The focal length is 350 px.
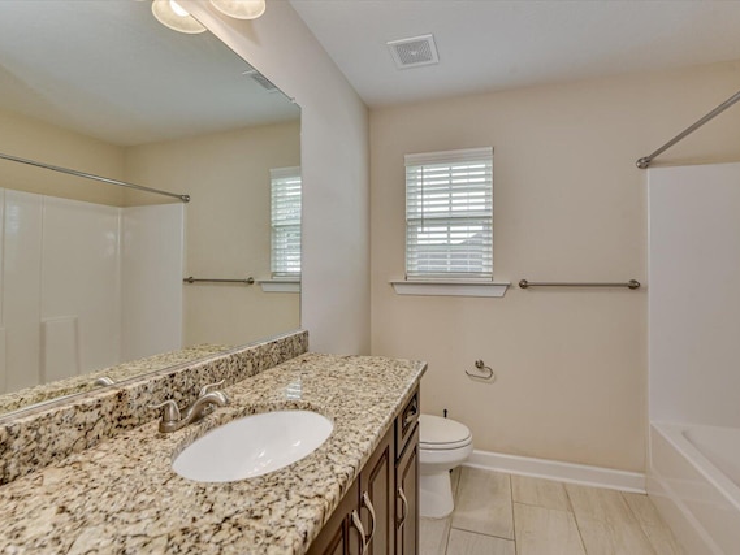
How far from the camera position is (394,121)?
7.86 feet

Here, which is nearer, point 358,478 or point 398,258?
point 358,478

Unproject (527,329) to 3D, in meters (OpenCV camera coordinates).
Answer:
(0.98, 0.32, 2.14)

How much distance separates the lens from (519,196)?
2.13 metres

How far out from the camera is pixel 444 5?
4.88 ft

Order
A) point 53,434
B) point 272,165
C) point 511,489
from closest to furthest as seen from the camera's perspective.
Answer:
point 53,434 < point 272,165 < point 511,489

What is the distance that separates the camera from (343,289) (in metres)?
2.02

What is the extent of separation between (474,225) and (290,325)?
1.35 meters

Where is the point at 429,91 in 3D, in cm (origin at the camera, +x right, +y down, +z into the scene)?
(38, -117, 219)

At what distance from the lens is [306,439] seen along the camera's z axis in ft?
3.04

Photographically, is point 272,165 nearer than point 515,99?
Yes

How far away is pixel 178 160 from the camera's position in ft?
3.41

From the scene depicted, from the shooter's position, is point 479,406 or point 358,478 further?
point 479,406

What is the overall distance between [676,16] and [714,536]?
217cm

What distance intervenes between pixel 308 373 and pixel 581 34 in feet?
6.54

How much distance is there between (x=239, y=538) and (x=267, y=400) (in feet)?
1.75

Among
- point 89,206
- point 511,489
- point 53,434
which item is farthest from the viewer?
point 511,489

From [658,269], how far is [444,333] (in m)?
1.25

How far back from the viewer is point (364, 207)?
2344mm

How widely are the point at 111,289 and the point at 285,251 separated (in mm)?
685

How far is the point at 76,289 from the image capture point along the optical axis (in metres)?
0.80

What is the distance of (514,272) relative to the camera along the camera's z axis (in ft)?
7.07

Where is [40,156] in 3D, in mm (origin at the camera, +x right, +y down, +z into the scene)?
(-681, -251, 743)
